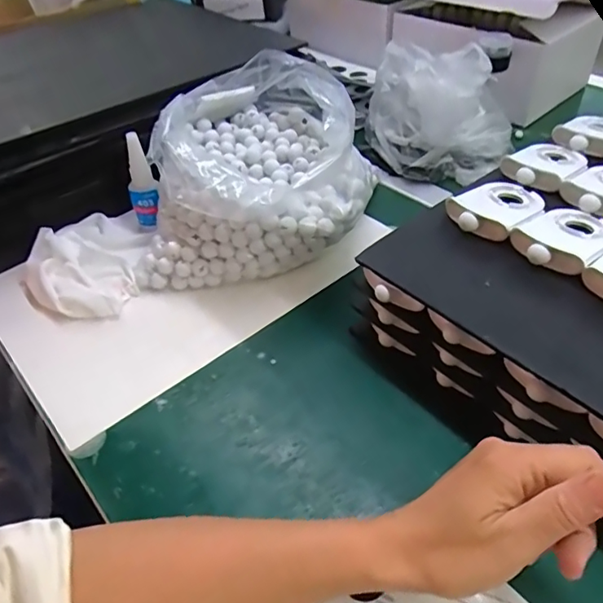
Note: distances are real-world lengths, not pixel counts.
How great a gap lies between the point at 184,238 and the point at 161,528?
0.903ft

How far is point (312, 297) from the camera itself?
1.654 feet

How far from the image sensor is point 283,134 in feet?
1.876

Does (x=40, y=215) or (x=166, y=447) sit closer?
(x=166, y=447)

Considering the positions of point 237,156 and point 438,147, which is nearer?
point 237,156

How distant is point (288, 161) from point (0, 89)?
0.372m

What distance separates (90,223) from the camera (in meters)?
0.568

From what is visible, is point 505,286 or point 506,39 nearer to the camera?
point 505,286

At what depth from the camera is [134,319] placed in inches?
18.99

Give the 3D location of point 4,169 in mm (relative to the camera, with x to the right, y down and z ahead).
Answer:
(-285, -127, 493)

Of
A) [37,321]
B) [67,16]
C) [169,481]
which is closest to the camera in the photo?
[169,481]

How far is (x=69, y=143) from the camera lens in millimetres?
527

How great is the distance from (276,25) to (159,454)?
36.99 inches

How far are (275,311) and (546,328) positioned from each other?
0.236 m

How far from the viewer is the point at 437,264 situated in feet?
1.259

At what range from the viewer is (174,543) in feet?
0.934

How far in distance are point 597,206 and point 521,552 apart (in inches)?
12.00

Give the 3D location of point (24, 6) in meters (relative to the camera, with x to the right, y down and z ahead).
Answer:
(-0.416, -0.443, 0.771)

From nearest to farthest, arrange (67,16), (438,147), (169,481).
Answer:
1. (169,481)
2. (438,147)
3. (67,16)

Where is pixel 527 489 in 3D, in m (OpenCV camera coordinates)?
(0.111, 0.092, 0.252)

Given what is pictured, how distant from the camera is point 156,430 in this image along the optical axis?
396mm

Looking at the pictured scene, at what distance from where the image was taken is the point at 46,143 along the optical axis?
20.22 inches

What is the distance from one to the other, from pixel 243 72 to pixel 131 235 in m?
0.228
